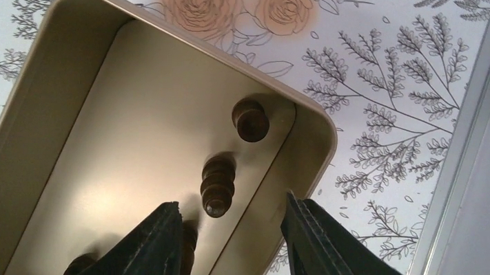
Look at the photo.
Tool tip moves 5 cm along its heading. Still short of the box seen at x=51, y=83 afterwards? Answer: no
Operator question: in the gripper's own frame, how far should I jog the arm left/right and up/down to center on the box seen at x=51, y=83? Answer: left by 7.0 cm / up by 3.5 cm
